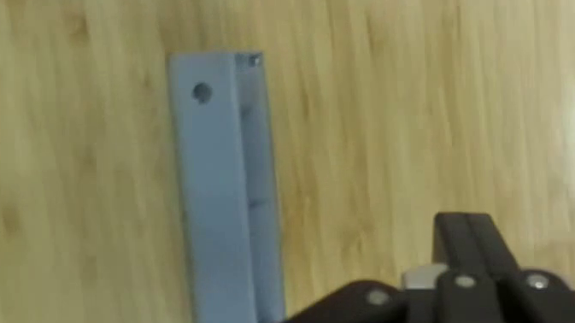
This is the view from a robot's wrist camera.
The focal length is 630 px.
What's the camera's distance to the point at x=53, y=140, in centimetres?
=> I'd estimate 30.1 cm.
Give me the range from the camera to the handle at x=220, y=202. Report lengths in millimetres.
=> The depth is 229 mm.
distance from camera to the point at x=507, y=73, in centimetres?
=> Estimated at 26.0 cm.
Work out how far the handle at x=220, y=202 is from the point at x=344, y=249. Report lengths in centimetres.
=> Estimated: 7.8 cm.
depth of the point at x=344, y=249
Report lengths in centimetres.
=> It's about 28.4 cm away.
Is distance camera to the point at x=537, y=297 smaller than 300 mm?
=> Yes
